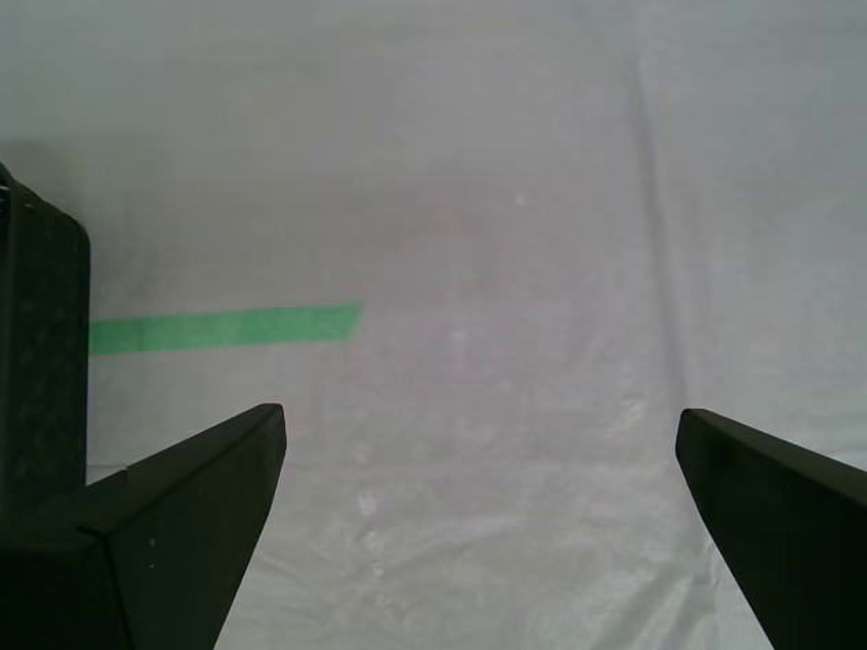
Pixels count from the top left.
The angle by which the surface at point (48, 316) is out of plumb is 4°.
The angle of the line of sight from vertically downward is 10°.
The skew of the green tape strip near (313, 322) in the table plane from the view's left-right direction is 3°.
